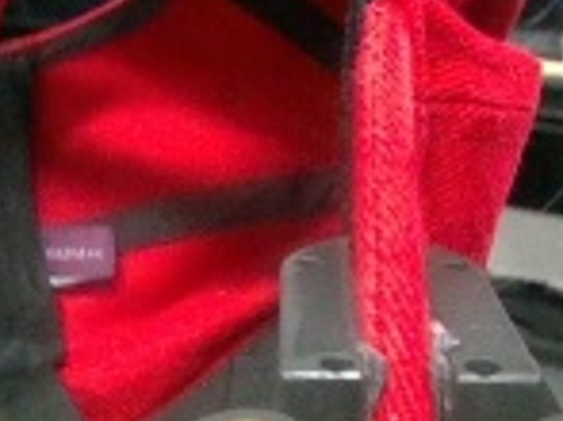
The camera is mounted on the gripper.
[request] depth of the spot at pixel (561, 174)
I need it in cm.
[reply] roughly 196.0 centimeters
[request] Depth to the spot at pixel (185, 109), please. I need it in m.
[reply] roughly 0.198 meters
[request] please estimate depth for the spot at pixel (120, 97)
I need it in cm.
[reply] roughly 19.8 centimeters
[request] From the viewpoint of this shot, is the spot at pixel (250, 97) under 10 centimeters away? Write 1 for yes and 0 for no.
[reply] 0
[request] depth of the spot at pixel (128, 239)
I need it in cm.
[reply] roughly 19.9 centimeters
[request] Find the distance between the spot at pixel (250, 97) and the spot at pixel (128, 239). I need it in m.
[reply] roughly 0.044 meters
